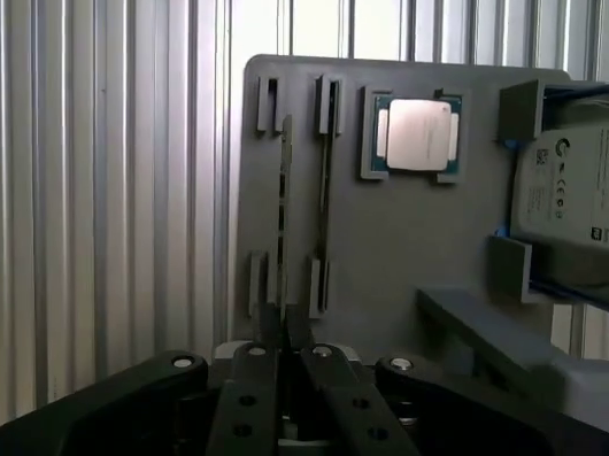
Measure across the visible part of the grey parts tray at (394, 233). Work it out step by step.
True size ~ 17.2 cm
Edge pixels: (239, 204), (507, 218)
Size in pixels = sqrt((507 - 239)**2 + (218 - 204)**2) = 268 px
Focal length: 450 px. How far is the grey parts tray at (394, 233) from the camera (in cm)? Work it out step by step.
Distance = focal length * true size / size in pixels = 450 * 17.2 / 268 = 28.9 cm
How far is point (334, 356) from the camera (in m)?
0.11
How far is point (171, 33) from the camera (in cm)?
29.1
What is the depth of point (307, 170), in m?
0.29
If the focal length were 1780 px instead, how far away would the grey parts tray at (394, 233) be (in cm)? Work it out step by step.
Distance = focal length * true size / size in pixels = 1780 * 17.2 / 268 = 114.2 cm
